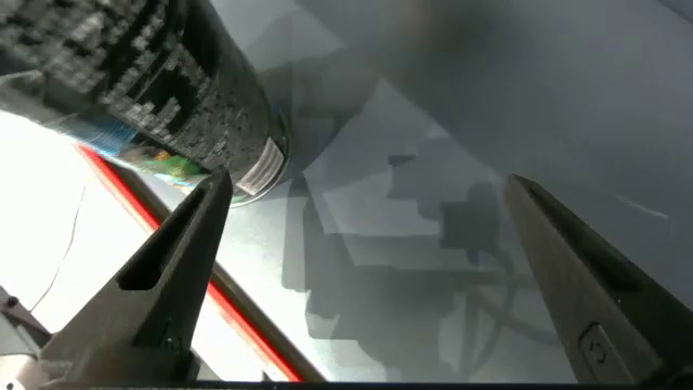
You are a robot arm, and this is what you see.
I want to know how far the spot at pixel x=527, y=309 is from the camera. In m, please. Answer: Its depth is about 0.19m.
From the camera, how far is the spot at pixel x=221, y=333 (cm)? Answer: 20cm.
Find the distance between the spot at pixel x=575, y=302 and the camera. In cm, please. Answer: Roughly 8cm from the viewpoint.
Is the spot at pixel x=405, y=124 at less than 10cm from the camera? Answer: No.
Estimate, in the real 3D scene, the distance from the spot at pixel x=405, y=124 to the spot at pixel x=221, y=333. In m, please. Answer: Looks like 0.16m.
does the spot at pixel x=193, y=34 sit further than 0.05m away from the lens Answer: Yes.
